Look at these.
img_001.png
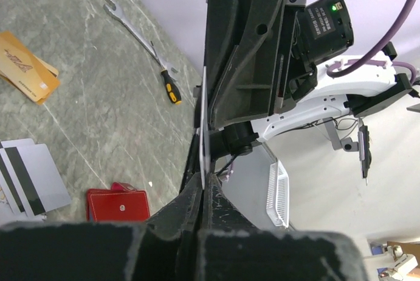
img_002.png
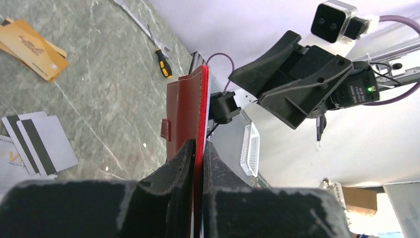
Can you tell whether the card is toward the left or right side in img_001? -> left
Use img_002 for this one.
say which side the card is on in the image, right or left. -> left
